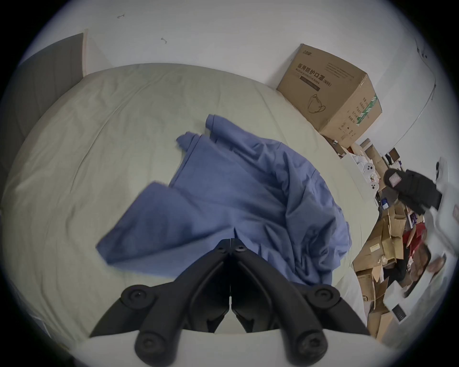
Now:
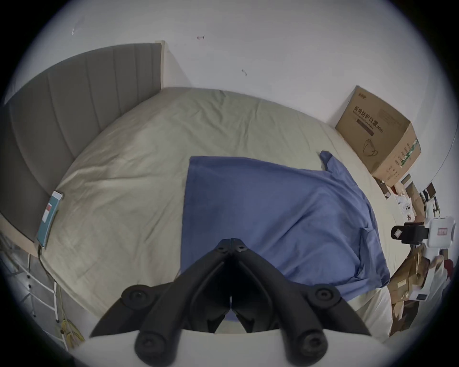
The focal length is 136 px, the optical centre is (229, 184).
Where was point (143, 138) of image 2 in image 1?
[44, 135]
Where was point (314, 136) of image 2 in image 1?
[237, 91]
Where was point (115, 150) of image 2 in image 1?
out of view
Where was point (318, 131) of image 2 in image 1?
[247, 88]
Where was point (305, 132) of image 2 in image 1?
[224, 88]
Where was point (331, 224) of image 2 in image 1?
[223, 193]
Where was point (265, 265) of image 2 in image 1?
on the gripper
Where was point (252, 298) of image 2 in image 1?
on the gripper
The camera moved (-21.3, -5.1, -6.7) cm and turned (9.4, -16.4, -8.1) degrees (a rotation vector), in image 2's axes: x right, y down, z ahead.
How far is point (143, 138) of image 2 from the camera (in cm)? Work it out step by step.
Match in image 1: (44, 135)
Lens distortion: too large to triangulate
Depth by eye ≈ 34.6 cm
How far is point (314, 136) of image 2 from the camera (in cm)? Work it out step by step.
Match in image 1: (237, 91)
Lens distortion: too large to triangulate
Depth by eye ≈ 59.8 cm
